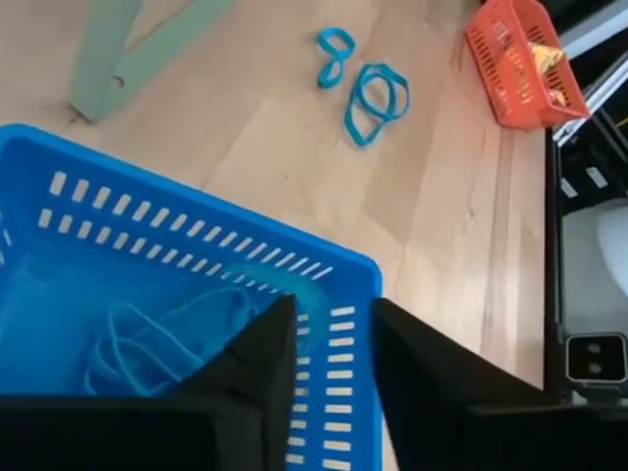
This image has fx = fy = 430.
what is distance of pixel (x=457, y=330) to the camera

Approximately 12.7 in.

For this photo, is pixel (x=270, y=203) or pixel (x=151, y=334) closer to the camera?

Should be pixel (x=151, y=334).

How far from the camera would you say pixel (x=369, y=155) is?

I'd estimate 12.7 in.

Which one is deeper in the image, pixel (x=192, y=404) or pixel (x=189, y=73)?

The farther one is pixel (x=189, y=73).

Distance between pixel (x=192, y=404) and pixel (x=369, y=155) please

It comes to 11.9 in.

